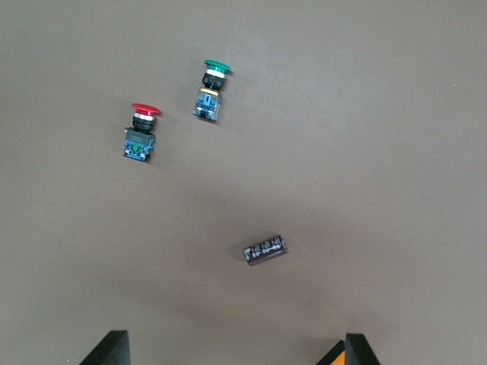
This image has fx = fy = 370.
**Is the tool center point of the end effector to the right of the green cap at pixel (215, 65)? Write 1 for yes and 0 for no.**
1

**Looking through the camera, how would the green cap at pixel (215, 65) have to move, left/right, up/down and forward/back, to end up at the red cap at pixel (143, 109)? Report lengths in inches. Use signs: + is right and up and forward.**
[-4.0, -2.3, 0.4]

